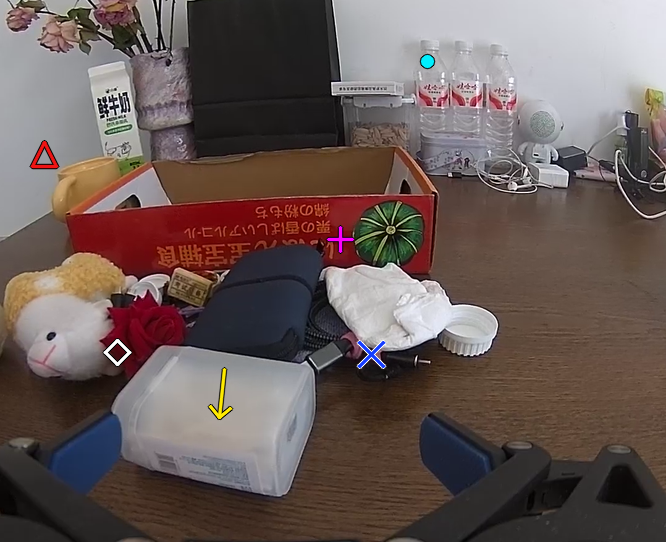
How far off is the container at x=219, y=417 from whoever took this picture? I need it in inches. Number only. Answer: 7.3
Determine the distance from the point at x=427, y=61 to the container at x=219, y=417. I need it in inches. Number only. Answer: 29.6
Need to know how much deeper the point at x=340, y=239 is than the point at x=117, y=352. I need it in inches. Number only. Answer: 5.1
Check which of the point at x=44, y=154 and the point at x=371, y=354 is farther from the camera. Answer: point at x=44, y=154
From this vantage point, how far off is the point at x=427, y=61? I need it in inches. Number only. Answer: 29.7
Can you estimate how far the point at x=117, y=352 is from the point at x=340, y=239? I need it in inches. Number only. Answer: 7.9
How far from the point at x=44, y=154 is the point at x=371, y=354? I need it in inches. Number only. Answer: 41.4
